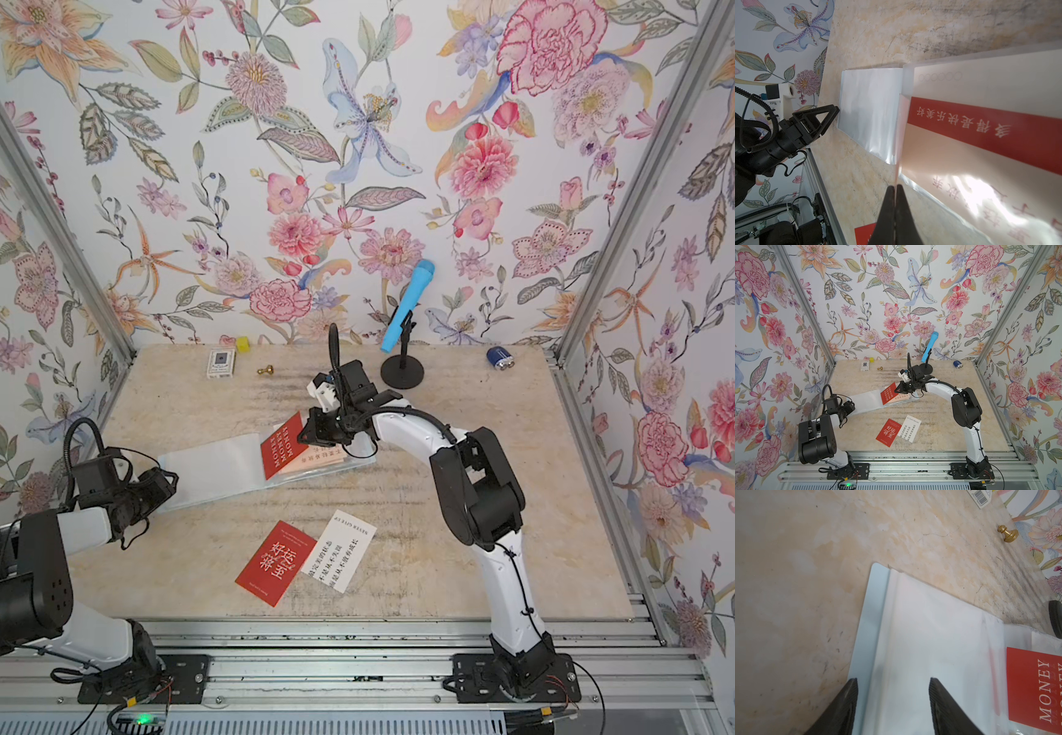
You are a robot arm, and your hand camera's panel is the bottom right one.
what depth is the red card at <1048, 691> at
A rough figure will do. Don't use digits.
seven inches

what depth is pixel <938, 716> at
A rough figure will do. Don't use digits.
three inches

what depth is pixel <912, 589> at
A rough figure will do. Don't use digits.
six inches

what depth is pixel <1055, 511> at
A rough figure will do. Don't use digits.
thirteen inches

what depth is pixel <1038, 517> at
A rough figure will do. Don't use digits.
thirteen inches

